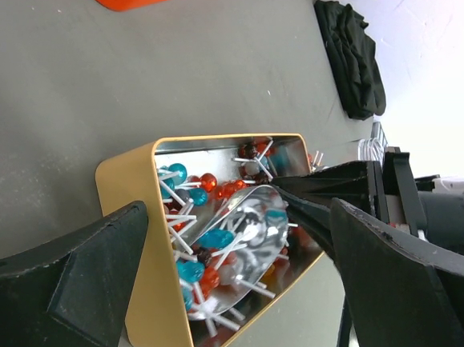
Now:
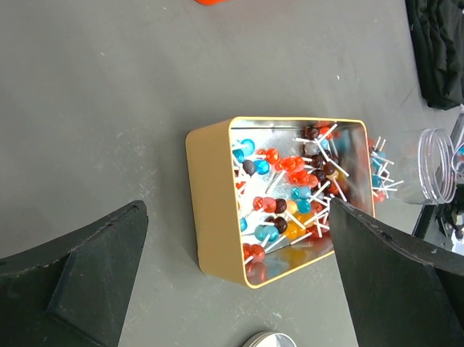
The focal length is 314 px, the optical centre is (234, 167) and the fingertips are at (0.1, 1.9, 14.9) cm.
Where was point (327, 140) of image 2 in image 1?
[265, 157]
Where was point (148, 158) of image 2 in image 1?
[49, 208]
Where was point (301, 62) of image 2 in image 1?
[231, 77]
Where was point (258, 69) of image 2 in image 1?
[184, 83]
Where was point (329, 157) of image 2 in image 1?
[272, 176]
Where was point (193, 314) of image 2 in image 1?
out of view
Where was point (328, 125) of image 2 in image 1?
[265, 142]
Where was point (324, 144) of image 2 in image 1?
[263, 162]
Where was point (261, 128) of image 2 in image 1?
[192, 150]
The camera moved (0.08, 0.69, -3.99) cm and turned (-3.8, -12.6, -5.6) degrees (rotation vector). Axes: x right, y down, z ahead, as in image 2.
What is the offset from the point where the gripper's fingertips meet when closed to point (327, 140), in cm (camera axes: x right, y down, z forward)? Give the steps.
Match in image 1: (265, 157)
Lens distortion: small
Without the rotation = (265, 157) rotated by (3.8, 12.6, 5.6) degrees = (340, 142)
Parallax in x = 340 - 327 = 13 px
Pixels from centre = 340 - 234 = 106 px
Depth = (focal length * move right - pixels from centre * move ahead) / parallax = (314 * 0.08 - 106 * (-3.99)) / 13 = (25.12 - (-422.94)) / 13 = 448.06 / 13 = 34.5 cm
Right of the camera = (x - centre x) * depth / focal length = (327 - 234) * 34.5 / 314 = 10.2 cm
Down from the camera = (y - centre y) * depth / focal length = (140 - 167) * 34.5 / 314 = -3.0 cm
Offset = (right, down, depth) - fingertips = (10.2, -3.0, 34.5) - (0.1, 1.9, 14.9) = (10.1, -4.9, 19.6) cm
Would closing now pinch that exact spot? no
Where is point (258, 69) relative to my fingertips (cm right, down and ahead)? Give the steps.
Match in image 1: (184, 83)
Lens distortion: small
Without the rotation = (184, 83) rotated by (3.8, 12.6, 5.6) degrees = (263, 60)
Parallax in y = 60 - 69 = -9 px, too small to triangulate
Depth: about 29.7 cm
Right of the camera = (x - centre x) * depth / focal length = (258 - 234) * 29.7 / 314 = 2.3 cm
Down from the camera = (y - centre y) * depth / focal length = (69 - 167) * 29.7 / 314 = -9.3 cm
Offset = (right, down, depth) - fingertips = (2.3, -9.3, 29.7) - (0.1, 1.9, 14.9) = (2.2, -11.2, 14.8) cm
Would closing now pinch that exact spot? no
